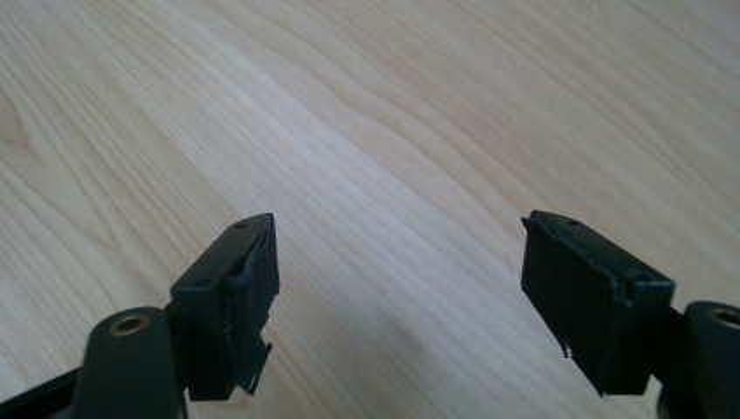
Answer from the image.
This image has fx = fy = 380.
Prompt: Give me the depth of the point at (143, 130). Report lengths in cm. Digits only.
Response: 14.8

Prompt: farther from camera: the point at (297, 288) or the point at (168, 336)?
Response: point at (297, 288)

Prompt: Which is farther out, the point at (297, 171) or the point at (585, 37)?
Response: point at (585, 37)

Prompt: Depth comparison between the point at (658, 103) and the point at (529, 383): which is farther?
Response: point at (658, 103)

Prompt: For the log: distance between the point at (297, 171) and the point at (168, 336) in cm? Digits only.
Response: 10.1

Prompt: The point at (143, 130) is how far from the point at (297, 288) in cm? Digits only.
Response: 8.7

